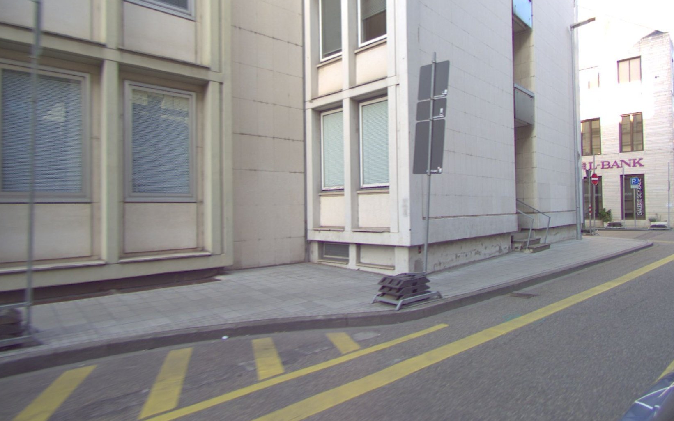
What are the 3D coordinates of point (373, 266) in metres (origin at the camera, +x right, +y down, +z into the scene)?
(0.82, 1.19, 9.20)

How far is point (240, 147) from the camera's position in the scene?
9.30 metres

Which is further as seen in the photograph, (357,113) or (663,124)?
(663,124)

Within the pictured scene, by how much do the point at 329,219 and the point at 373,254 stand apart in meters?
1.53

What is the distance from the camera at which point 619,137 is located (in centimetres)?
2906

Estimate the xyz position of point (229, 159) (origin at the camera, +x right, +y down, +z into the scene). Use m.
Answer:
(-2.28, -1.04, 8.53)

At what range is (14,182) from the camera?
642 centimetres

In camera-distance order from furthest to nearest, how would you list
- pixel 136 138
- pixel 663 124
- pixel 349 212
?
1. pixel 663 124
2. pixel 349 212
3. pixel 136 138

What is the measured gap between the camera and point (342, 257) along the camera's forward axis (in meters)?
10.0

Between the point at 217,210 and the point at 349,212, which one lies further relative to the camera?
the point at 349,212

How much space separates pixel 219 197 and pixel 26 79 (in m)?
3.79

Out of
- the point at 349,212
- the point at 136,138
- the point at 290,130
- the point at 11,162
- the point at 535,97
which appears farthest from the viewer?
the point at 535,97

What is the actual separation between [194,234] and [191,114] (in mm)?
2416

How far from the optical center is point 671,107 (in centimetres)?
2713

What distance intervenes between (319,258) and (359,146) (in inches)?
114

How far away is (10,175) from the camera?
6418 mm

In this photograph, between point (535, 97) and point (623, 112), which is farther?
point (623, 112)

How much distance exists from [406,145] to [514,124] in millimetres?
7997

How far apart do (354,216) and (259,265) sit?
2491 millimetres

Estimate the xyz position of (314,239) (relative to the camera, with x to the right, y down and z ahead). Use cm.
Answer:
(-59, 71, 1047)

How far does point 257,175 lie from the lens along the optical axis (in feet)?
31.4

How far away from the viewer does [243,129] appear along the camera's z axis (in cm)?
935

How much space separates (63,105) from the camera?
6.92 meters
